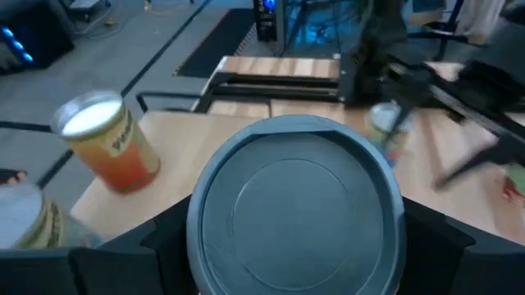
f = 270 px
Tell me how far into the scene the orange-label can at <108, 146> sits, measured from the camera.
25.5 centimeters
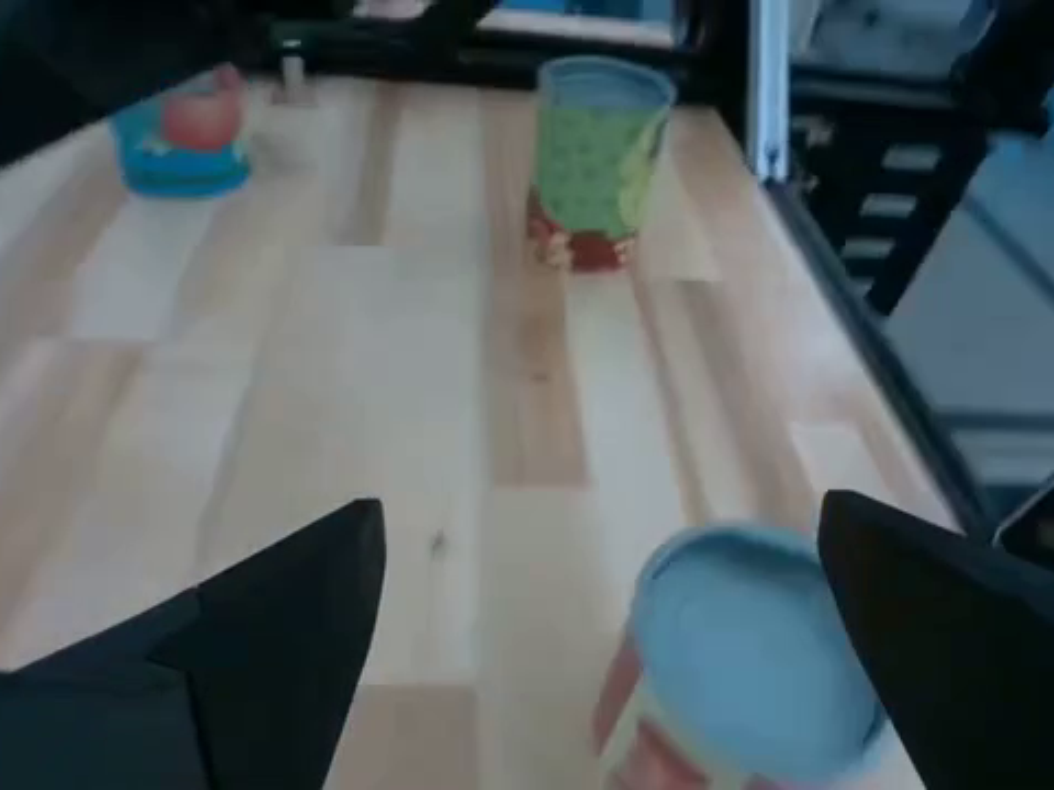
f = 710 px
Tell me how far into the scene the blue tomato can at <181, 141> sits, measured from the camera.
35.3 centimeters
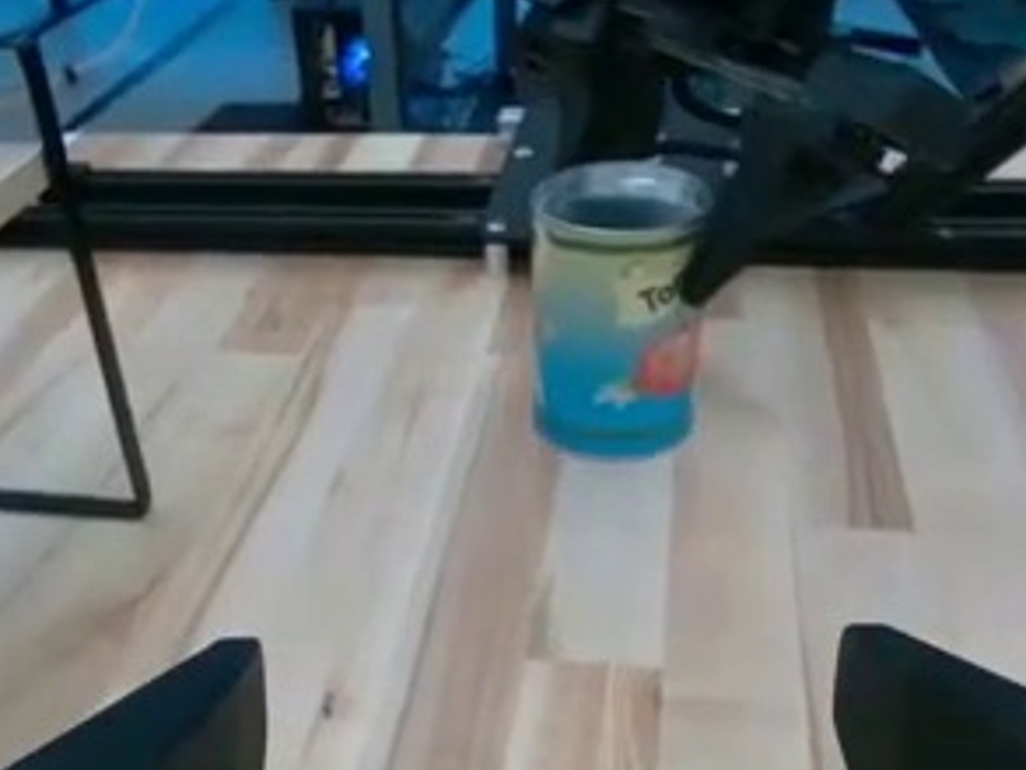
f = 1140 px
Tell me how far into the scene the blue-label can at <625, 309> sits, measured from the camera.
41.7 centimeters
